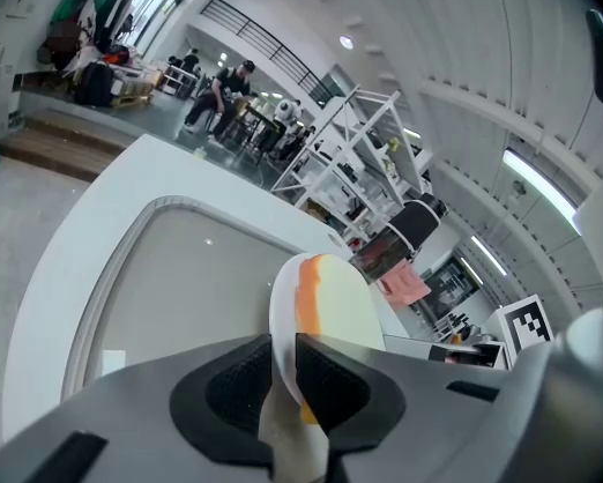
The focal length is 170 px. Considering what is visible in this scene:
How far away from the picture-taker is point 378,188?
7.371ft

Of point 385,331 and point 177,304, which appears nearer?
point 177,304

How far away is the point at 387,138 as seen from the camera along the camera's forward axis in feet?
6.584

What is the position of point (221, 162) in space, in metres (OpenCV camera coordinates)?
(-0.913, -0.931, 1.818)

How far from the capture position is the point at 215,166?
1.013 ft

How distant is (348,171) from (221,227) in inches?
72.97

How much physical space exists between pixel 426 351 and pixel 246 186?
1.256 ft

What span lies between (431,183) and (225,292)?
5.004 metres

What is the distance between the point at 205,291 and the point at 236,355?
6.5cm

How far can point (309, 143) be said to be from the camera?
1883mm

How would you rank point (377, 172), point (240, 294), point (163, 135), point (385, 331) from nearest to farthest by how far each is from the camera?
point (240, 294)
point (385, 331)
point (163, 135)
point (377, 172)

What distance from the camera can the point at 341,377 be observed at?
64mm

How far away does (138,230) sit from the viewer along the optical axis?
0.330 feet

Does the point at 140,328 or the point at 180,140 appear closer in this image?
the point at 140,328

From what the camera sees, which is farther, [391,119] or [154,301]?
[391,119]

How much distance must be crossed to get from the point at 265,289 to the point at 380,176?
2.482 m

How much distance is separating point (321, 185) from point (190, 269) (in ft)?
5.958

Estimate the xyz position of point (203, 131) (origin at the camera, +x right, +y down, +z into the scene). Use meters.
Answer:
(-1.467, -1.736, 2.229)

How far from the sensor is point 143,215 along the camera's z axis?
11.2 centimetres

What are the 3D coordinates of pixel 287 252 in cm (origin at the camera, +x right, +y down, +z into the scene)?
(-2.1, 1.6, 24.9)

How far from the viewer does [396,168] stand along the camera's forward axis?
103.23 inches

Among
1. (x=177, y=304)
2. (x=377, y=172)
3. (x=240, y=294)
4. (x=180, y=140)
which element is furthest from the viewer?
(x=377, y=172)

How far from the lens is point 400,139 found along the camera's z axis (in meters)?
1.759
